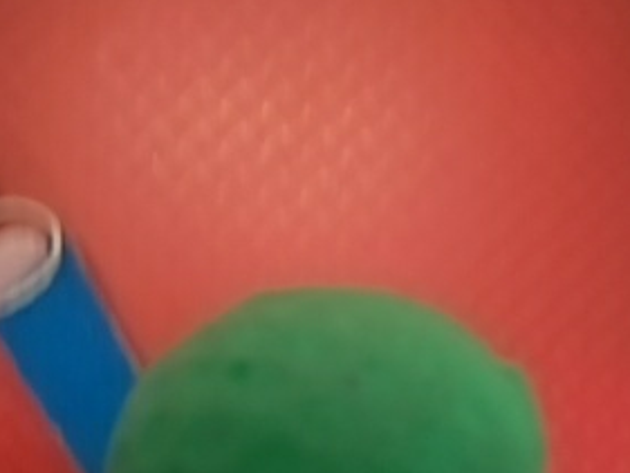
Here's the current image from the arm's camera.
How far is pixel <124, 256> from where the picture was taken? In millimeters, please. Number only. 211
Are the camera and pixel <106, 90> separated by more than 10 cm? Yes.
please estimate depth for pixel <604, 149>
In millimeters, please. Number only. 225
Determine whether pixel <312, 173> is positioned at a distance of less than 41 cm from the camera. Yes.
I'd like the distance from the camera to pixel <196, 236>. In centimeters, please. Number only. 21.3
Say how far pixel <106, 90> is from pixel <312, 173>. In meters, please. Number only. 0.062
